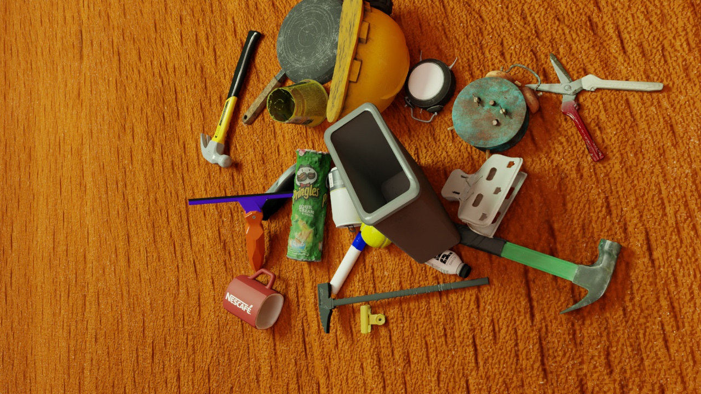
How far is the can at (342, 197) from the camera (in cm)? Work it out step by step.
Opposite edges: (328, 173), (355, 231)
Physical span: about 12.4 cm
Span in the image = sqrt((355 - 328)^2 + (231 - 173)^2) = 64 px
Focal length: about 500 px
Distance from the camera = focal length * physical span / span in the image = 500 * 12.4 / 64 = 96.9 cm
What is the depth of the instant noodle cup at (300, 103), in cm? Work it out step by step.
Opposite edges: (266, 103), (327, 103)
Physical span: about 12.3 cm
Span in the image = 327 - 266 = 61 px
Distance from the camera = focal length * physical span / span in the image = 500 * 12.3 / 61 = 100.8 cm
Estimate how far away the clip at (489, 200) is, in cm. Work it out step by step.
Opposite edges: (519, 157), (477, 233)
Physical span: about 14.4 cm
Span in the image = sqrt((519 - 477)^2 + (233 - 157)^2) = 87 px
Distance from the camera = focal length * physical span / span in the image = 500 * 14.4 / 87 = 82.8 cm
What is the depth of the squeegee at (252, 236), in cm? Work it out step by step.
Opposite edges: (189, 199), (281, 199)
Physical span: about 19.4 cm
Span in the image = 281 - 189 = 92 px
Distance from the camera = focal length * physical span / span in the image = 500 * 19.4 / 92 = 105.4 cm
